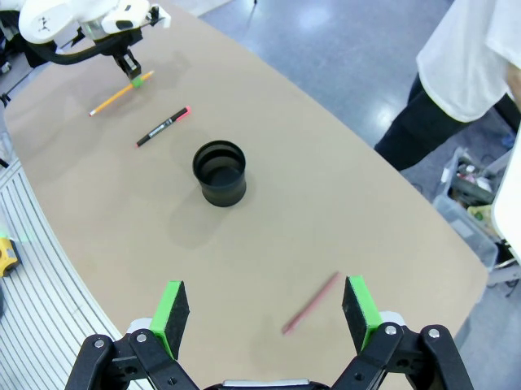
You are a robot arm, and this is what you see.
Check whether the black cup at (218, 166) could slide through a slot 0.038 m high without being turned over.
nope
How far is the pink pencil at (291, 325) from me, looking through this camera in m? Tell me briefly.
0.462 m, roughly.
